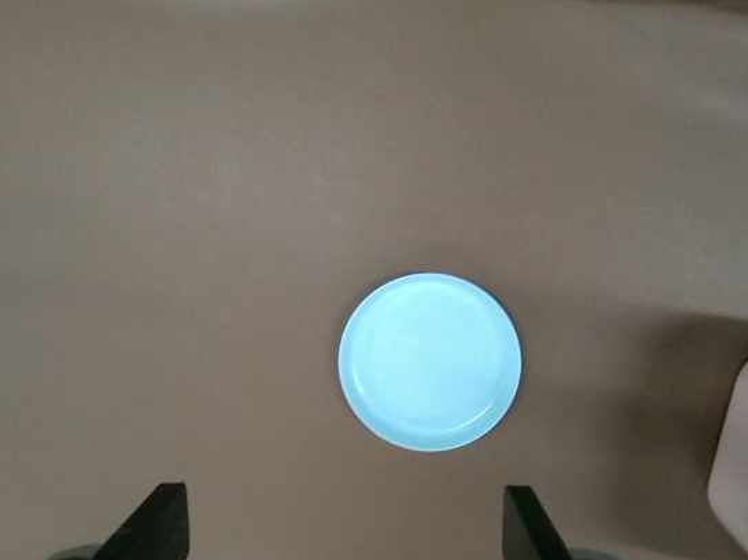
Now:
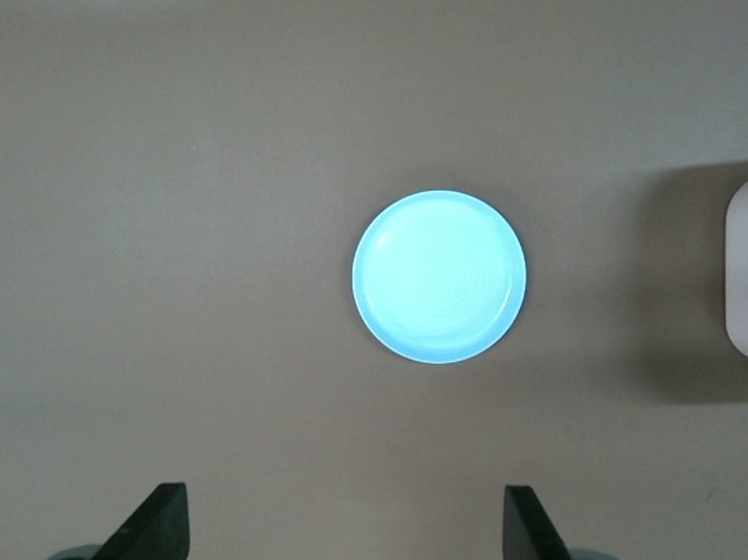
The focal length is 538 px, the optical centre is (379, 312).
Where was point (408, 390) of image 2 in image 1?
[371, 464]
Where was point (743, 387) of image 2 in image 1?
[710, 548]
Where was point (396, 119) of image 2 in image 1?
[425, 190]
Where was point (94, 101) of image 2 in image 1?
[123, 93]
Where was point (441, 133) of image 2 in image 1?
[469, 216]
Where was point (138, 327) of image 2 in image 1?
[115, 331]
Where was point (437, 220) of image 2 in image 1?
[442, 303]
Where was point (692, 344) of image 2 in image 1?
[669, 492]
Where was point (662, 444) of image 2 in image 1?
out of view
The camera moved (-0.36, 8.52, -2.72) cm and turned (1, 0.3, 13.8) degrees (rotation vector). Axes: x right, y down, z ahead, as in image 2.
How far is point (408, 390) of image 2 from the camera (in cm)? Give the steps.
Same point in image 1: (371, 464)
Lens distortion: small
Corrected for the turn = (371, 464) rotated by (-1, -0.3, -13.8) degrees = (406, 472)
Disparity in y = 472 - 390 = 82 px
Pixels from centre = 472 - 312 = 160 px
Depth = (focal length * move down - pixels from centre * move ahead) / disparity = (538 * 8.52 - 160 * (-2.72)) / 82 = (4583.76 - (-435.2)) / 82 = 5018.96 / 82 = 61.2 cm
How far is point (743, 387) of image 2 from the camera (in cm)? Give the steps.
Same point in image 1: (710, 548)
Lens distortion: small
Corrected for the turn = (710, 548) rotated by (-1, -0.3, -13.8) degrees = (756, 472)
Disparity in y = 472 - 387 = 85 px
Pixels from centre = 472 - 312 = 160 px
Depth = (focal length * move down - pixels from centre * move ahead) / disparity = (538 * 8.52 - 160 * (-2.72)) / 85 = (4583.76 - (-435.2)) / 85 = 5018.96 / 85 = 59.0 cm
